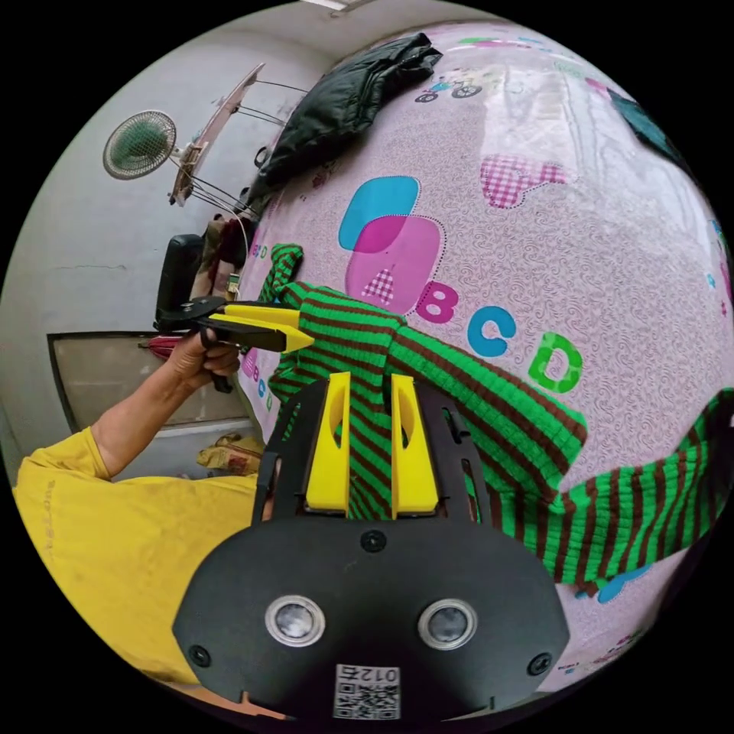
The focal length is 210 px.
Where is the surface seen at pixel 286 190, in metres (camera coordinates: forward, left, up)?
(0.468, 0.235, 0.534)

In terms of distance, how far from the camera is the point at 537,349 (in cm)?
13.3

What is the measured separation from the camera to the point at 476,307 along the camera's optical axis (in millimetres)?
167

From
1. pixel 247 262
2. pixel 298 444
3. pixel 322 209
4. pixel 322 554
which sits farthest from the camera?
pixel 247 262

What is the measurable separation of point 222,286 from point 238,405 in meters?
1.236

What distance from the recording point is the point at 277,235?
468 millimetres

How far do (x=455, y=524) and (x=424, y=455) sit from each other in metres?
0.029

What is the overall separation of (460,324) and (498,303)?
0.038 metres

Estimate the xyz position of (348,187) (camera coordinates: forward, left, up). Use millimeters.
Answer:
(284, 31, 315)

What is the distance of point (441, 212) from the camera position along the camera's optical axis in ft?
0.604

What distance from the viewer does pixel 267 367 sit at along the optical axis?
45.8 cm

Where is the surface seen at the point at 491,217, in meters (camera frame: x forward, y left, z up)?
(0.150, -0.117, 0.146)

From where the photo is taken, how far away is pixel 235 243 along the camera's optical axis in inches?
27.02

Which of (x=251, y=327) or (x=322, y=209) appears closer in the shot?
(x=251, y=327)

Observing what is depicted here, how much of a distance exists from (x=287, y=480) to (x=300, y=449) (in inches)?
0.53

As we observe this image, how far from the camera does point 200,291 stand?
0.738 meters

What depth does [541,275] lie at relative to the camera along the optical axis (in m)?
0.128

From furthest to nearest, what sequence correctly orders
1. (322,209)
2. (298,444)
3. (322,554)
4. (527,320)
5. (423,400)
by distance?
(322,209), (527,320), (423,400), (298,444), (322,554)

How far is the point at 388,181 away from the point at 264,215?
0.589 m

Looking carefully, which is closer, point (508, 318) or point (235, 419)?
point (508, 318)

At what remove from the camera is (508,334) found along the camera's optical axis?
149mm

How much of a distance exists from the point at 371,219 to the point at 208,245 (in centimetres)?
82.7

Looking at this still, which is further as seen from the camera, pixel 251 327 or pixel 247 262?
pixel 247 262
